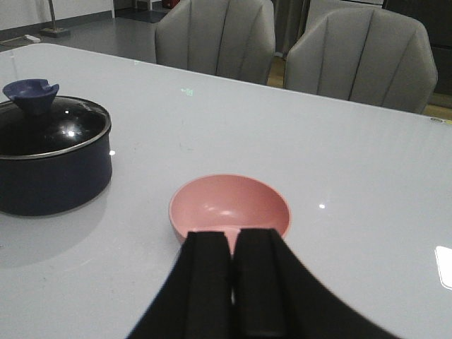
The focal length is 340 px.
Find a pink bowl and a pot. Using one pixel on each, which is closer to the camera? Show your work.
Pink bowl: pixel (222, 203), depth: about 45.3 cm
Pot: pixel (55, 162), depth: about 39.8 cm
Compare the depths: 39.8 < 45.3
Answer: pot
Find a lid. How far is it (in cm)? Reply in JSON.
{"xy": [37, 131], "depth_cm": 42.1}
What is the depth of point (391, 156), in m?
0.64
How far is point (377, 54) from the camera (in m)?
1.19
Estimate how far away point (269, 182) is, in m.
0.54
